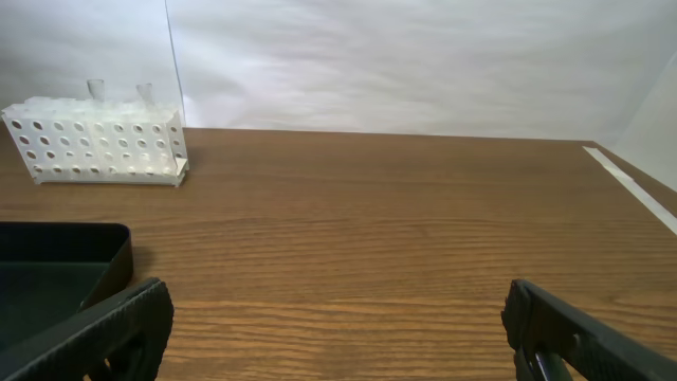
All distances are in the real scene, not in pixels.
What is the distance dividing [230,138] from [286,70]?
5.75 inches

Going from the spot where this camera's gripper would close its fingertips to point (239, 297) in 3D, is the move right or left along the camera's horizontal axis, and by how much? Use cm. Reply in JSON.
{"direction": "left", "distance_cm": 8.8}

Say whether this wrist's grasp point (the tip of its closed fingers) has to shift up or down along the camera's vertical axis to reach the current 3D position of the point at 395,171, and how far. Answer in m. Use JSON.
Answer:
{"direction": "up", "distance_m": 0.062}

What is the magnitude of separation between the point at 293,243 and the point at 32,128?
335mm

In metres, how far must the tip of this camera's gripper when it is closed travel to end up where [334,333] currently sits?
0.202

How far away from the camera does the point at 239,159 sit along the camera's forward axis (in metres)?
0.517

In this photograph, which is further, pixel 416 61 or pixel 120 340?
pixel 416 61

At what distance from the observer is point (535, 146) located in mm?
633

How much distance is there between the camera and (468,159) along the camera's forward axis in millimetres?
567

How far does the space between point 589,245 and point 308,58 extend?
471 millimetres

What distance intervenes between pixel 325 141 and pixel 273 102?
113 mm

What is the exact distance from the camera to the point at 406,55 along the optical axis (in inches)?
22.37

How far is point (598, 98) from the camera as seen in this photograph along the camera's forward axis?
63.4cm

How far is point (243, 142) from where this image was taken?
0.566 m

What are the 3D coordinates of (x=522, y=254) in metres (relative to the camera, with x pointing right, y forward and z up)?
(0.202, 0.379, -0.067)

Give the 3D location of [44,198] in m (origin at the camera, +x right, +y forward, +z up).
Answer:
(-0.349, 0.406, -0.005)

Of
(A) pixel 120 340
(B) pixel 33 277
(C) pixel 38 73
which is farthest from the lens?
(C) pixel 38 73

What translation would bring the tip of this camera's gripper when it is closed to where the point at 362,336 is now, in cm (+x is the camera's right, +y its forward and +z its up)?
(1.9, 18.3, -8.7)

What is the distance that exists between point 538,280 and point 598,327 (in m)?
0.323

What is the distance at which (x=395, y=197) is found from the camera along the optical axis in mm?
457

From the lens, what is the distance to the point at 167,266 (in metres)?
0.329

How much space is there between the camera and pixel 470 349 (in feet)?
0.907

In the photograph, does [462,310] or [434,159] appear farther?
[434,159]

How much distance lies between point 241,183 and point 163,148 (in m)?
0.103

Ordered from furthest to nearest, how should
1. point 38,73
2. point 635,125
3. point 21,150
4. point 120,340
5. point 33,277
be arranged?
point 635,125 > point 38,73 > point 21,150 > point 33,277 > point 120,340

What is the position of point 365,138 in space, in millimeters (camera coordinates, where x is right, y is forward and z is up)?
(47, 609, 99)

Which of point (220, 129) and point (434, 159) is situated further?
point (220, 129)
